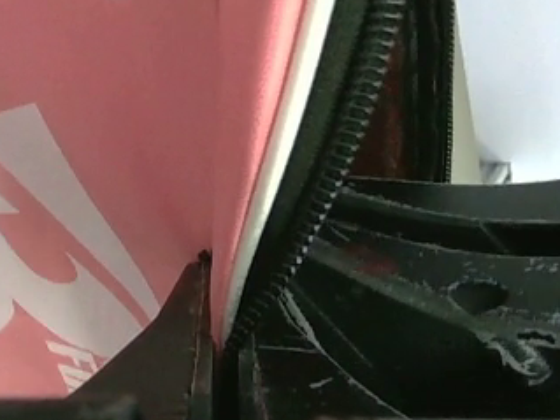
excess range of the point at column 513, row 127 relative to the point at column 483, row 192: 59 cm
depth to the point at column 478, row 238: 14 cm
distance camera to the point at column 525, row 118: 73 cm
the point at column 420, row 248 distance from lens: 13 cm
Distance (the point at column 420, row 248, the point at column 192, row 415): 7 cm
